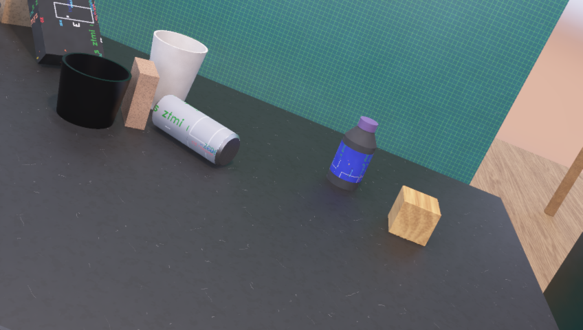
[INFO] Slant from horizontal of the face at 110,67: 85 deg
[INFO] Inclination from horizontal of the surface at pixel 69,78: 85 deg
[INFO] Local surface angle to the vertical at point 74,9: 50 deg
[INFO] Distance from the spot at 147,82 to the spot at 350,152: 32.4 centimeters
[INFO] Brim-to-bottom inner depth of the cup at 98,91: 7.1 centimeters
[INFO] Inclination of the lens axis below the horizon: 22 deg
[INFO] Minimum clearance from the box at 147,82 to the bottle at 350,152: 29.8 centimeters
